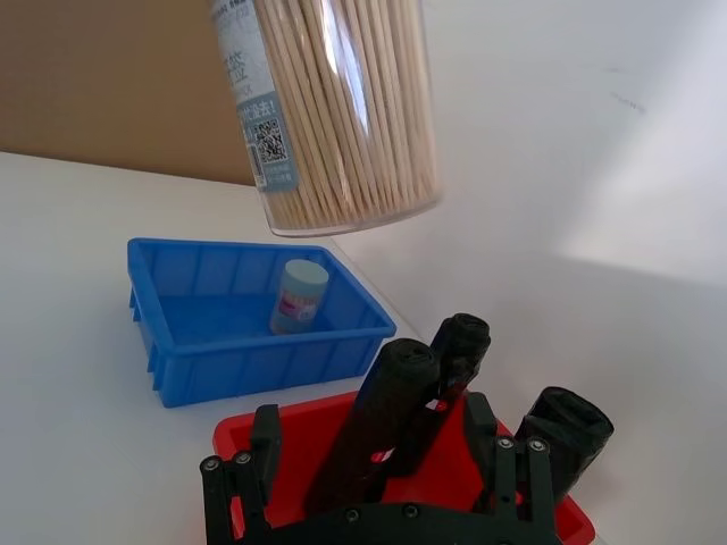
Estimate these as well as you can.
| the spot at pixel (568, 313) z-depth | 45 centimeters |
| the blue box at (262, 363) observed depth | 40 centimeters |
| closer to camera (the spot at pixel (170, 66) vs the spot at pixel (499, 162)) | the spot at pixel (499, 162) |
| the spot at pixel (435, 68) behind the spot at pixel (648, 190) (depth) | 21 centimeters |
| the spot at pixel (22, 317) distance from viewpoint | 41 centimeters |
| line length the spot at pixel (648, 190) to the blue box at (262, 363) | 37 centimeters |
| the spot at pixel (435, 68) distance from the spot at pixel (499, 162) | 18 centimeters |
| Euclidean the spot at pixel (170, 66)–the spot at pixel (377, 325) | 54 centimeters |
